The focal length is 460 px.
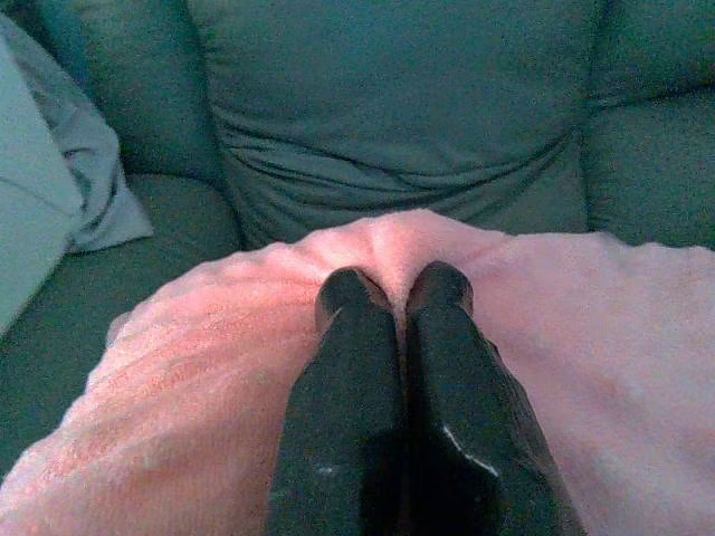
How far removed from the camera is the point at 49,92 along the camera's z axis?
0.512m

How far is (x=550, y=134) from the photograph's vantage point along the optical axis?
589 millimetres

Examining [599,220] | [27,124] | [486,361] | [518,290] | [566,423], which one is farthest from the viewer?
[599,220]

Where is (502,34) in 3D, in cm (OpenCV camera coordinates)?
(15.5, -26.3, 50.7)

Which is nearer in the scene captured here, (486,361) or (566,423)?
(486,361)

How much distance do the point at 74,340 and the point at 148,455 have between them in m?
0.378

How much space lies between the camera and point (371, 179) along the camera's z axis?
0.552 meters

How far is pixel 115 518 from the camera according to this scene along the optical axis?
2.53 inches

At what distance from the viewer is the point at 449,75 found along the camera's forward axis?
20.27 inches

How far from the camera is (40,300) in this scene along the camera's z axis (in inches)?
16.01

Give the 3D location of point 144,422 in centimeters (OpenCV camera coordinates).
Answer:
(-4.0, 2.8, 8.2)

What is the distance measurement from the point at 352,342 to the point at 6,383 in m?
0.394

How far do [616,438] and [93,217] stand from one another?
20.27 inches

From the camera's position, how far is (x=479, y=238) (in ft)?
0.387

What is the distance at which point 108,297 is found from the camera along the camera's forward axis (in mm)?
430

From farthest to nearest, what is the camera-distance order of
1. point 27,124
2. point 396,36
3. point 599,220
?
point 599,220
point 396,36
point 27,124

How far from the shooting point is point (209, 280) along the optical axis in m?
0.132

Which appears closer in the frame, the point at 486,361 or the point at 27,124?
the point at 486,361

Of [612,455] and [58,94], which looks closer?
[612,455]

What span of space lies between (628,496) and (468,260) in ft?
0.191

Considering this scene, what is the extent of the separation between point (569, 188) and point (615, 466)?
2.007 ft

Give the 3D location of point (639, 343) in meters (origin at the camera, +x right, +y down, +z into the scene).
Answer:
(0.068, 0.019, 0.112)

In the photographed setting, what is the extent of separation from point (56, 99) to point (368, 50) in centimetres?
35.6
